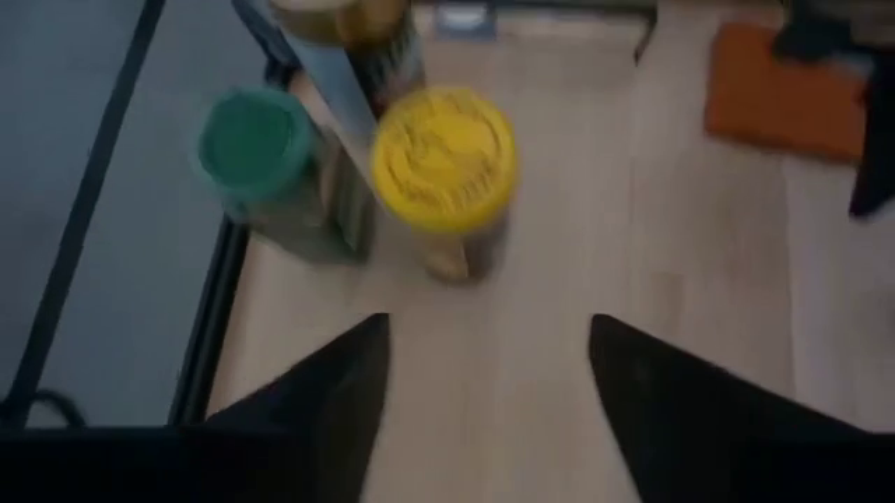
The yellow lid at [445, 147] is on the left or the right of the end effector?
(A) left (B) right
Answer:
A
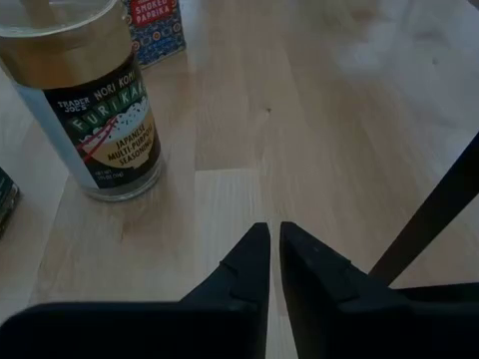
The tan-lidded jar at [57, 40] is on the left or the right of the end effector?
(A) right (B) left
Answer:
B
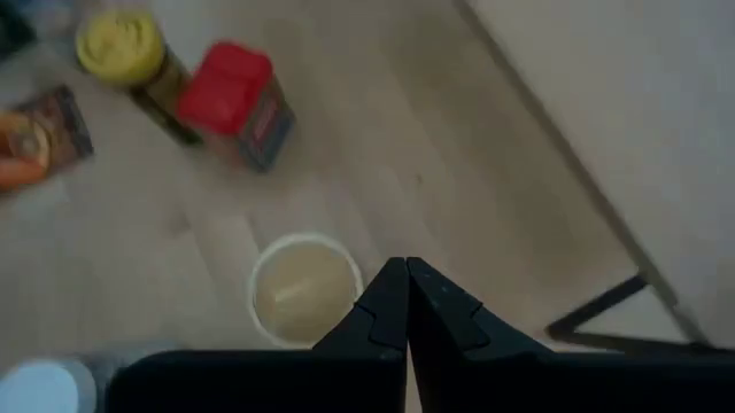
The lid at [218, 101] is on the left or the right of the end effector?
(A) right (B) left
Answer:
B
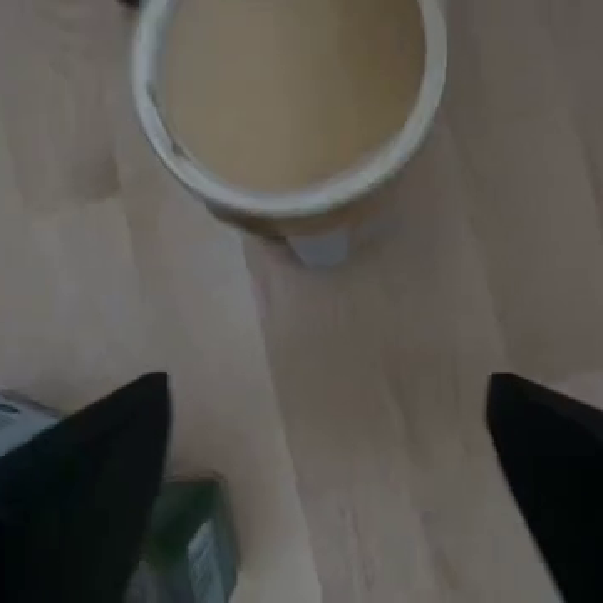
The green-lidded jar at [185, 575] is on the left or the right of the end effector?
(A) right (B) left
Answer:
B
